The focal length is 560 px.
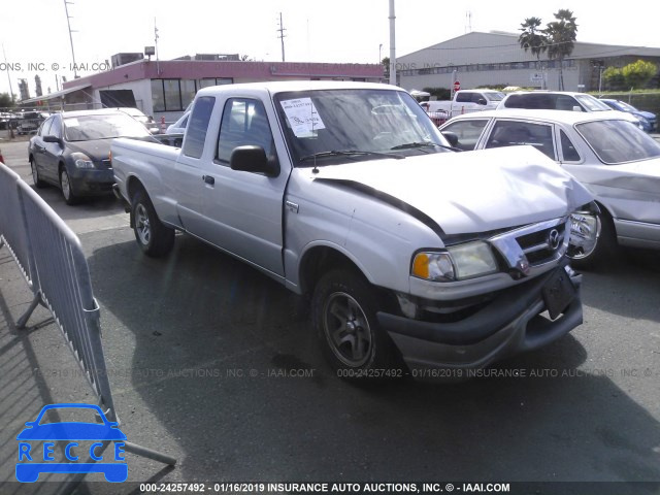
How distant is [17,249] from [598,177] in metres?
5.88

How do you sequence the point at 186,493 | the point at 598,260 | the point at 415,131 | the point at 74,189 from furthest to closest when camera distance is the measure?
the point at 74,189 → the point at 598,260 → the point at 415,131 → the point at 186,493

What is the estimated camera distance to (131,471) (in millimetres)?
3016

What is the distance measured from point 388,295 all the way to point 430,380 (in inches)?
21.7

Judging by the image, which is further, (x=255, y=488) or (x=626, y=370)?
(x=626, y=370)

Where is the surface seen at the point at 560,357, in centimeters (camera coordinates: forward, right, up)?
(414, 171, -81)

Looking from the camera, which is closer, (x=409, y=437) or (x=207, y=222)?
(x=409, y=437)

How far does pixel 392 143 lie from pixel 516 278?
1667 mm

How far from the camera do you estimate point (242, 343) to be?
4457 millimetres

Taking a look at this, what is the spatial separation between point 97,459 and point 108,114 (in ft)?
32.2

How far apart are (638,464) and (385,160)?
246 cm

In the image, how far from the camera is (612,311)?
16.2 ft

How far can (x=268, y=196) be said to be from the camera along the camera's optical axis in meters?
4.25

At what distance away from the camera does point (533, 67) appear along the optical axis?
64875 mm

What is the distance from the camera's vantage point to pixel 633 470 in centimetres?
294

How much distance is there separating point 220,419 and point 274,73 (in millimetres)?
36567

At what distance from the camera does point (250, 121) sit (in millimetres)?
4637

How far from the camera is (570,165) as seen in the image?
20.1ft

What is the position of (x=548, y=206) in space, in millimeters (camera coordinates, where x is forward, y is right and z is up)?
(3518, 1374, 257)

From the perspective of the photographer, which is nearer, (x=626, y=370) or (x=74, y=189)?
(x=626, y=370)

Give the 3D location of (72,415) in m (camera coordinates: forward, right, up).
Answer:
(3.54, -1.63, -1.06)

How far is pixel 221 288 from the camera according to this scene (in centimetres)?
567

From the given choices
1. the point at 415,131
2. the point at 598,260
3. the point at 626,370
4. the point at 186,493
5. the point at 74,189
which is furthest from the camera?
the point at 74,189
